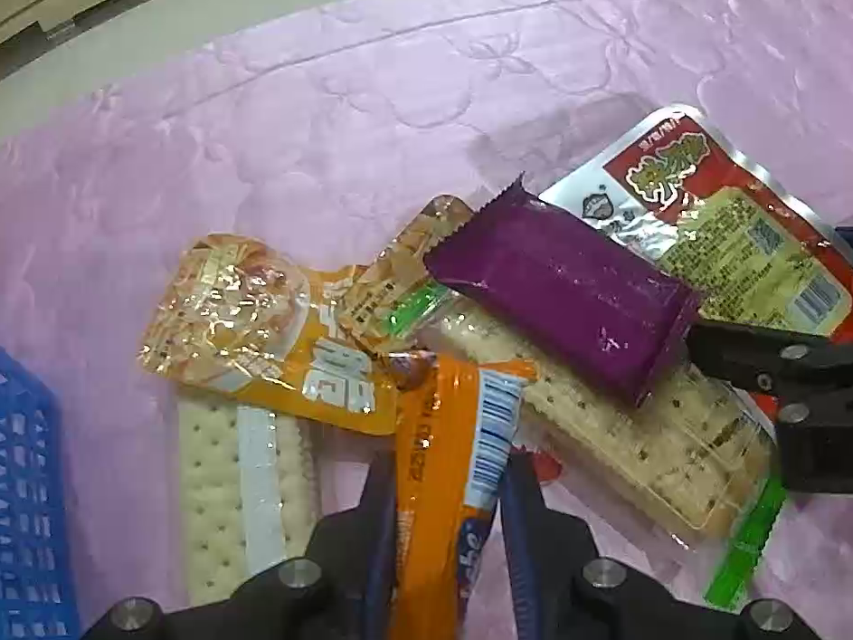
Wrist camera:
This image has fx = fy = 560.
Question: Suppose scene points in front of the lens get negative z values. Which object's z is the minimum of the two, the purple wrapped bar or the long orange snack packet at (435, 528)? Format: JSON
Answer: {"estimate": "the purple wrapped bar"}

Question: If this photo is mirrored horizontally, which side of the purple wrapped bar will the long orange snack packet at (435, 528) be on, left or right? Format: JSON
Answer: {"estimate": "right"}

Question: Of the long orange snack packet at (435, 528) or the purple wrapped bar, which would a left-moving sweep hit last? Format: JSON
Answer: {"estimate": "the long orange snack packet"}

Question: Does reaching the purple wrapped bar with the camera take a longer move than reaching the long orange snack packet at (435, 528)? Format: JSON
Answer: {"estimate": "yes"}

